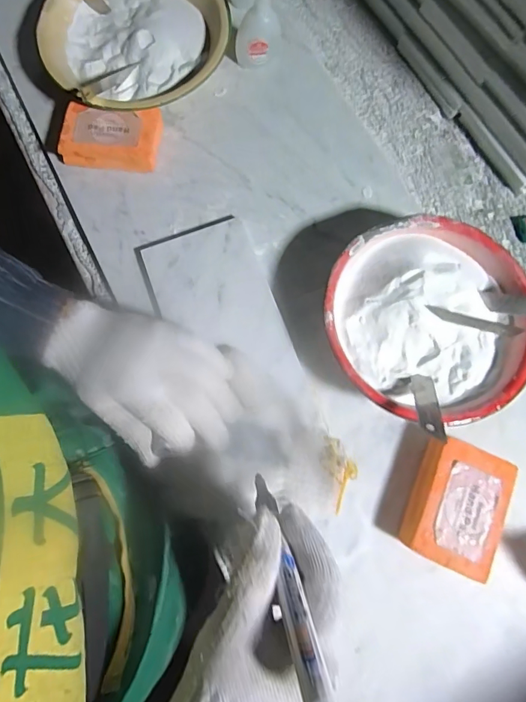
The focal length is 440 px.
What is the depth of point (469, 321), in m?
0.34
